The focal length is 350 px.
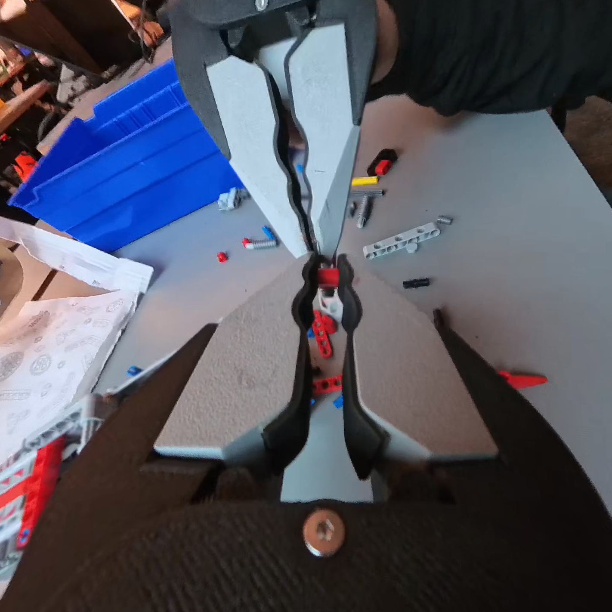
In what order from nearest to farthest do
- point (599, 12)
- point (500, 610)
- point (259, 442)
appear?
point (500, 610), point (259, 442), point (599, 12)

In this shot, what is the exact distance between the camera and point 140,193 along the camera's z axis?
15.01 inches

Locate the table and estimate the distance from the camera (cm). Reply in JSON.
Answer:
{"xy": [519, 279], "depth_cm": 19.5}

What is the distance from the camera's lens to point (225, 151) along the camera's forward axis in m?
0.15

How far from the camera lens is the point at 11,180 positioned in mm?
1913

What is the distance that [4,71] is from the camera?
4.10 metres

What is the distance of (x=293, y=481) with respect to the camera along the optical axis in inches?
7.61

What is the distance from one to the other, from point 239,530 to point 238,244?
0.31 m

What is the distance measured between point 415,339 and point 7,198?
2.32 metres

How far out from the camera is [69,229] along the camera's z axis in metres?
0.41

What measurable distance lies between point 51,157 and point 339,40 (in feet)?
1.47

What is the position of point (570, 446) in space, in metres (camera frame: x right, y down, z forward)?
(0.116, 0.061, 0.146)

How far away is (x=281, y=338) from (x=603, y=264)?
193 millimetres

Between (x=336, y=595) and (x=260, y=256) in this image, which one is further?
(x=260, y=256)

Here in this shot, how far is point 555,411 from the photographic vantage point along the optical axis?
0.15 metres

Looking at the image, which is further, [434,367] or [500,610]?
[434,367]

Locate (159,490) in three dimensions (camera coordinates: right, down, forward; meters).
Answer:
(-0.024, 0.031, 0.062)

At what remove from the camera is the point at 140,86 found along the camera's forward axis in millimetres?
472
